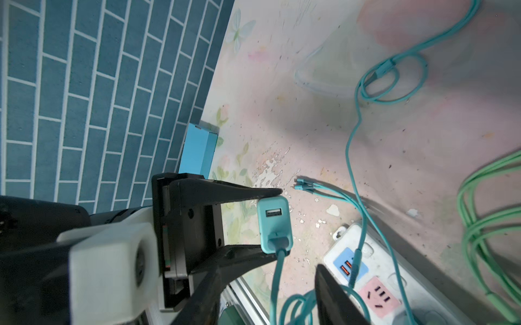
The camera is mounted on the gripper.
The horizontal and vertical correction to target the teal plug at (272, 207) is 0.7 cm to the right and 0.1 cm up.
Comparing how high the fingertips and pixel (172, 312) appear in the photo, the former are higher.
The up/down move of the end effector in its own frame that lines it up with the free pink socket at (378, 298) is 14.7 cm down.
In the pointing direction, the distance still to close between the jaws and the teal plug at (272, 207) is 5.2 cm.
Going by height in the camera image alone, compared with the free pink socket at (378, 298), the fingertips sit higher.
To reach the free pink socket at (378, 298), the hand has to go right.
